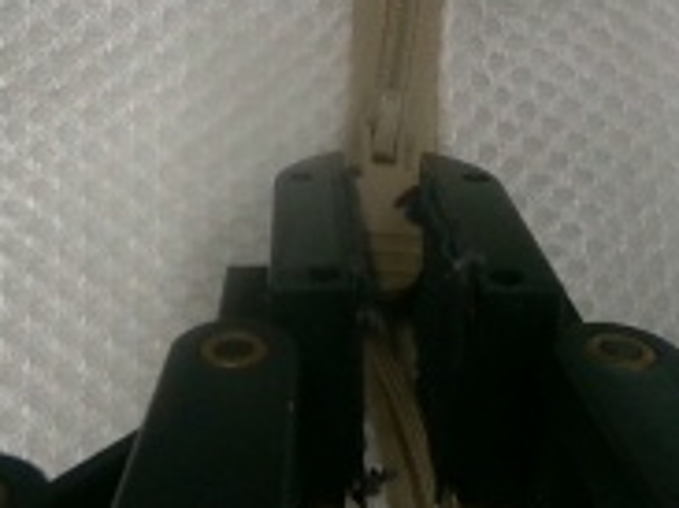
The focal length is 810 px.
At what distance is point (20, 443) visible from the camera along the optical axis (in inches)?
4.27

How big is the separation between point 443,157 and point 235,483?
0.062 meters

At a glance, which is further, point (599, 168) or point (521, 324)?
point (599, 168)

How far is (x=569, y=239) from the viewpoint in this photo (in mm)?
123

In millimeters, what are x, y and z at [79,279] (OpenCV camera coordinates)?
(-37, 4, 112)

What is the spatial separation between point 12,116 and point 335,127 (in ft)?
0.151

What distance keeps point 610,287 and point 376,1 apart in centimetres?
5.5

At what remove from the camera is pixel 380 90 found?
0.354 ft

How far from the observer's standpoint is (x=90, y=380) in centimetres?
11.3

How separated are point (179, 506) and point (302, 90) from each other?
7.7cm

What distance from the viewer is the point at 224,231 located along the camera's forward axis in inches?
4.60

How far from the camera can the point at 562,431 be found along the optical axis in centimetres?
6.5

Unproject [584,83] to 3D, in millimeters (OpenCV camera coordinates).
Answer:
(37, -26, 124)

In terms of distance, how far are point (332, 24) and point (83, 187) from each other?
4.3 centimetres

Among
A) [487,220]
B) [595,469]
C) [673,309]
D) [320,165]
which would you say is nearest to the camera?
[595,469]

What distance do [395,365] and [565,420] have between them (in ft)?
0.095

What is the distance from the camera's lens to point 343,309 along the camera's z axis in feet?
0.229

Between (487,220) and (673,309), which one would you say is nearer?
(487,220)

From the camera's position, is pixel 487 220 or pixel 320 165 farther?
pixel 320 165

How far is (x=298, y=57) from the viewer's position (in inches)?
4.62

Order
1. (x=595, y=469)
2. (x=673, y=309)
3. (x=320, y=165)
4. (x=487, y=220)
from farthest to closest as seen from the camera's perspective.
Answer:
(x=673, y=309) > (x=320, y=165) > (x=487, y=220) > (x=595, y=469)

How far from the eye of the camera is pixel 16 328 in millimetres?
111

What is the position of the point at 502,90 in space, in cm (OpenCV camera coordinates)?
(2.5, -2.5, 12.2)
